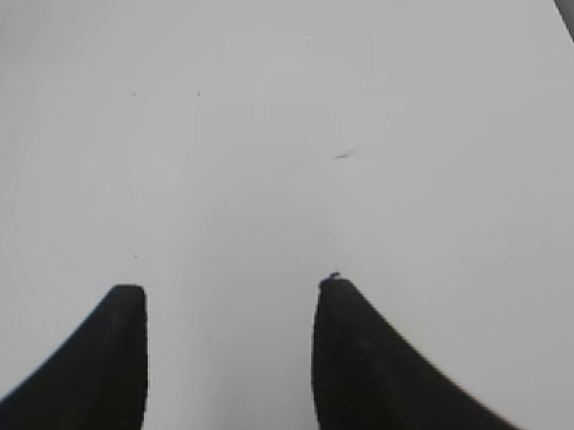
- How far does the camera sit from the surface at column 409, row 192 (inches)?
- 14.9 in
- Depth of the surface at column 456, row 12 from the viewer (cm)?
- 46.2 cm
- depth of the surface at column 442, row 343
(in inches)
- 13.0 in
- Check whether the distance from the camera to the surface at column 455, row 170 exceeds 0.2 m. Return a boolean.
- True
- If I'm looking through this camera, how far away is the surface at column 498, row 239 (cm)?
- 36.5 cm
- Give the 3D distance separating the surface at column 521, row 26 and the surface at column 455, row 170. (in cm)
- 14.0 cm
